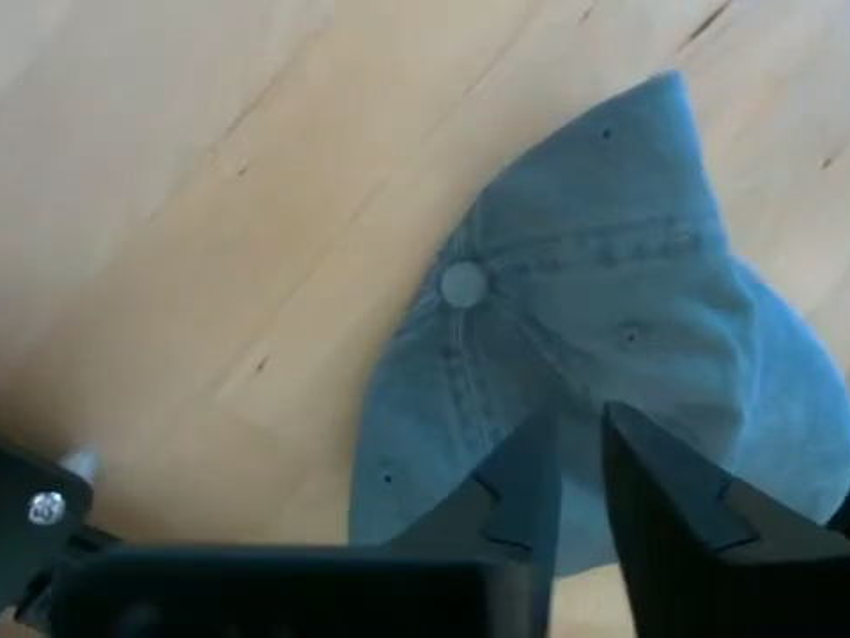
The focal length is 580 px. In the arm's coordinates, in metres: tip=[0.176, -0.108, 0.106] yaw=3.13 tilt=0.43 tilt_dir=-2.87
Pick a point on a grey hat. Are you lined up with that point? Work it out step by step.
Grey hat: pixel (588, 303)
Where the gripper would land: (439, 331)
Gap right in the image: about 0.046 m
Gap up in the image: about 0.008 m
Image right, in the arm's axes = (cos(yaw), sin(yaw)) = (cos(3.13), sin(3.13)) = (-1.000, 0.012)
Image up, in the arm's axes = (-sin(yaw), cos(yaw)) = (-0.012, -1.000)
Move = gap right * image right + gap up * image up = 0.046 * (-1.000, 0.012) + 0.008 * (-0.012, -1.000) = (-0.046, -0.007) m
Target = tip + move = (0.176, -0.108) + (-0.046, -0.007) = (0.130, -0.115) m
Length of the move = sqrt((-0.046)^2 + (-0.007)^2) = 0.047 m
Lined up (within 0.02 m)? 0.047 >= 0.02, so no
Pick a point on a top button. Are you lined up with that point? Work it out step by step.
Top button: pixel (463, 277)
Where the gripper would land: (439, 331)
Gap right in the image: about 0.008 m
Gap up in the image: about 0.016 m
Image right, in the arm's axes = (cos(yaw), sin(yaw)) = (cos(3.13), sin(3.13)) = (-1.000, 0.012)
Image up, in the arm's axes = (-sin(yaw), cos(yaw)) = (-0.012, -1.000)
Move = gap right * image right + gap up * image up = 0.008 * (-1.000, 0.012) + 0.016 * (-0.012, -1.000) = (-0.008, -0.016) m
Target = tip + move = (0.176, -0.108) + (-0.008, -0.016) = (0.168, -0.124) m
Length of the move = sqrt((-0.008)^2 + (-0.016)^2) = 0.018 m
Lined up (within 0.02 m)? 0.018 < 0.02, so yes
